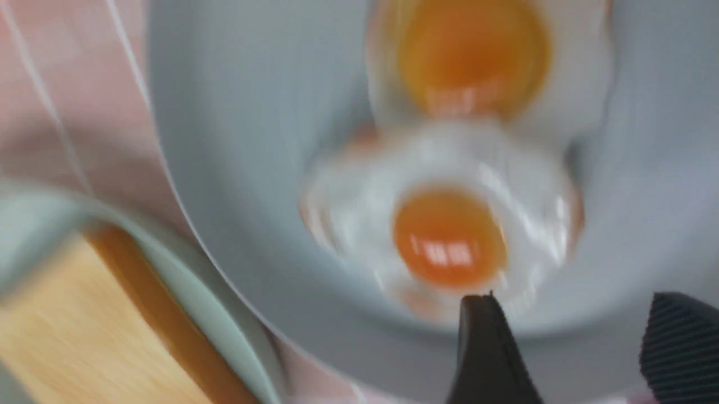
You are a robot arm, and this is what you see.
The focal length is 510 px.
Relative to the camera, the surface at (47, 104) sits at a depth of 0.21 m.
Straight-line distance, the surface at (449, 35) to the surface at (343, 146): 0.05 m.
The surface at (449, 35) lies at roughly 0.14 m from the camera.
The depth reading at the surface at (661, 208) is 0.15 m.
